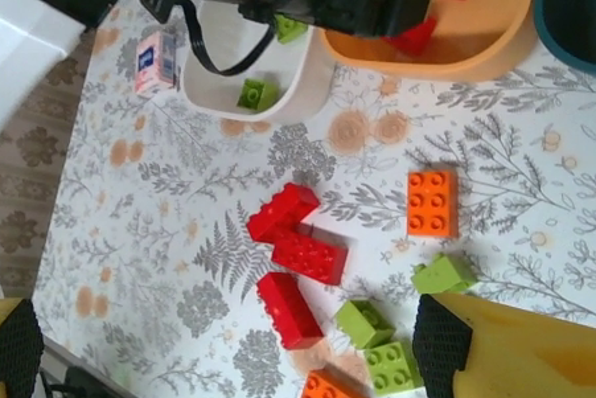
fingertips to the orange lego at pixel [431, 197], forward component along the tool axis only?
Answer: about 25 cm
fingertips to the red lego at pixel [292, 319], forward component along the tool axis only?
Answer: about 24 cm
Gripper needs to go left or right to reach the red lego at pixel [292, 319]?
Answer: right
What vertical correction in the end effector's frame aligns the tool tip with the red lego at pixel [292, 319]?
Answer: 25 cm down
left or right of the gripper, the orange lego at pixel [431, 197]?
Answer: right
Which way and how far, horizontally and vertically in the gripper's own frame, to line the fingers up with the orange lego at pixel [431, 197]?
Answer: 15 cm right; 14 cm down
